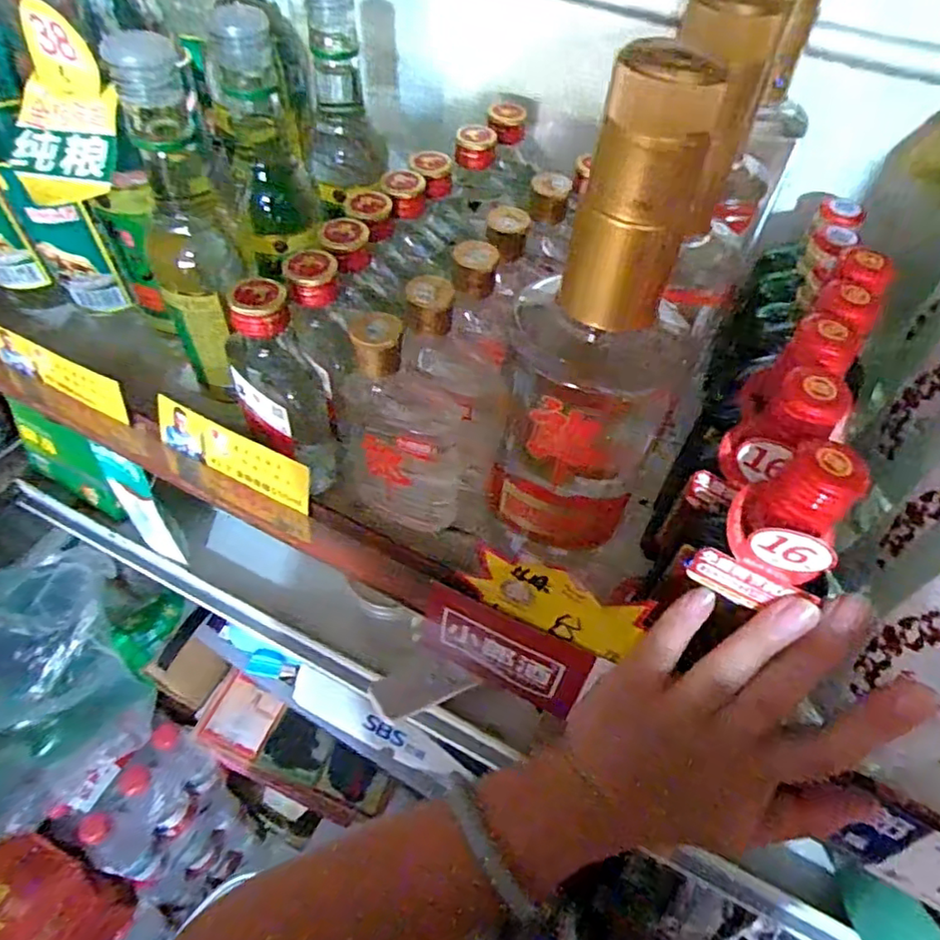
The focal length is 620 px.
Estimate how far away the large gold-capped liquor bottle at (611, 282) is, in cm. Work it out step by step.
Endpoints: (641, 40), (570, 568)
True size ≈ 20.6 cm
Size in pixels = √((641 − 570)² + (568 − 40)²) = 533 px
Depth = focal length × true size ÷ size in pixels = 620 × 20.6 ÷ 533 = 24.0 cm
